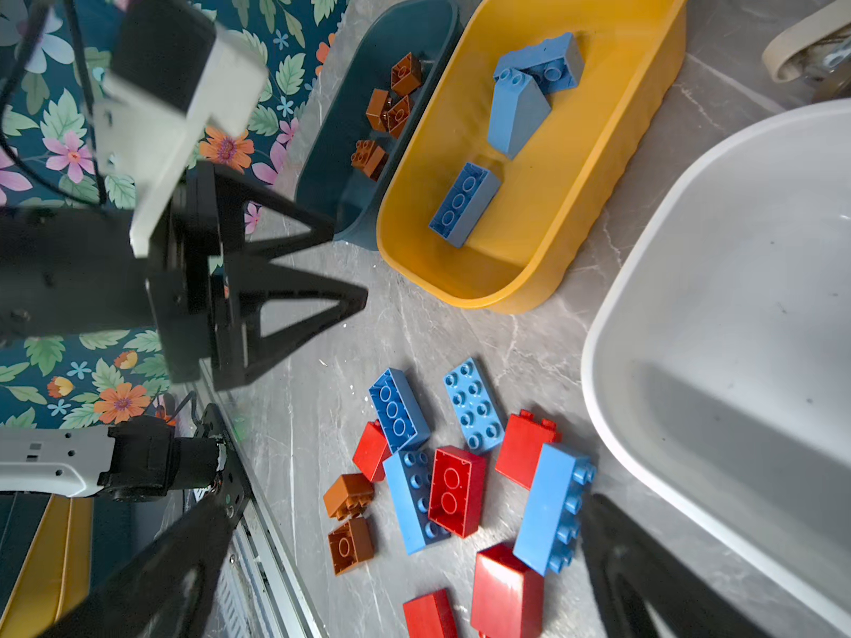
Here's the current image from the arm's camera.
With the yellow tub near (464, 273) held still, would the gripper need to move right to line up with it? -> yes
In image coordinates, must the light blue lego near (549, 530) move up or down to reach the yellow tub near (464, 273)? -> up
Which is it for the light blue lego near (549, 530) to reach the yellow tub near (464, 273): farther from the camera, or closer to it? -> farther
Would moving right or moving left take the gripper away from the light blue lego near (549, 530)? -> left
